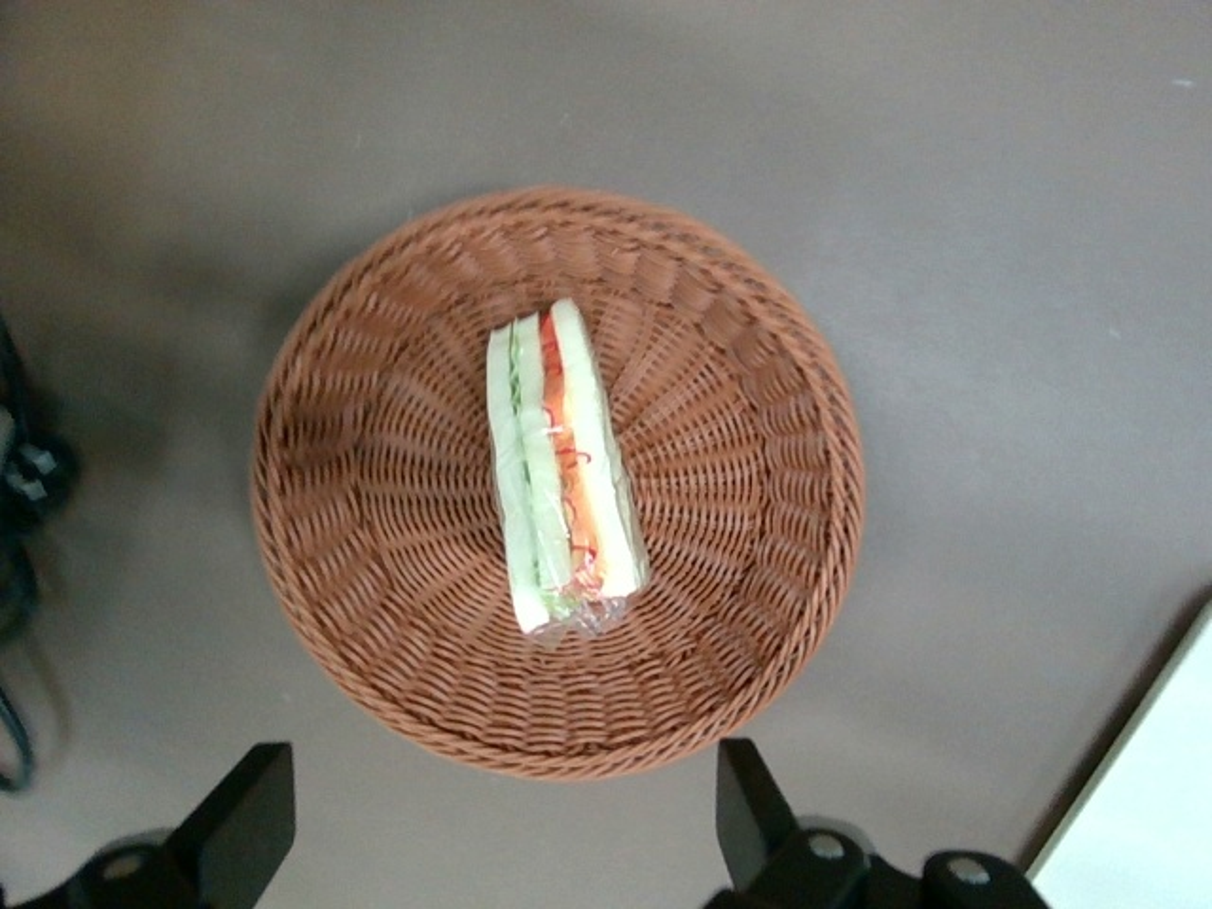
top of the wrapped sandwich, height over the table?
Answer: 5.0 inches
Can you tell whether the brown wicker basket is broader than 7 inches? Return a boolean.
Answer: true
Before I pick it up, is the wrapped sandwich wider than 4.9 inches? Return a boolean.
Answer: false
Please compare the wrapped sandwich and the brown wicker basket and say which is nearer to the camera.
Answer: the wrapped sandwich
